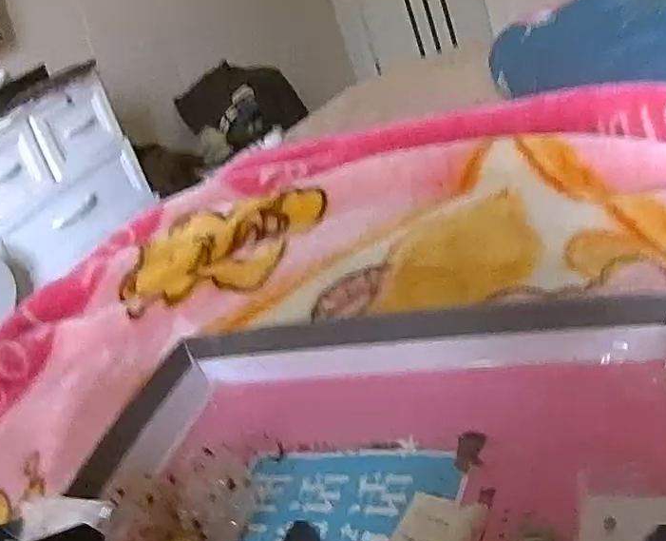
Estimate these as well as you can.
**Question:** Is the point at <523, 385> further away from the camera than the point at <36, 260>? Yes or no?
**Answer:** no

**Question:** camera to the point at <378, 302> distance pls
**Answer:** approximately 402 millimetres

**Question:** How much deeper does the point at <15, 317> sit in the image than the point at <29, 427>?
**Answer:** approximately 101 millimetres

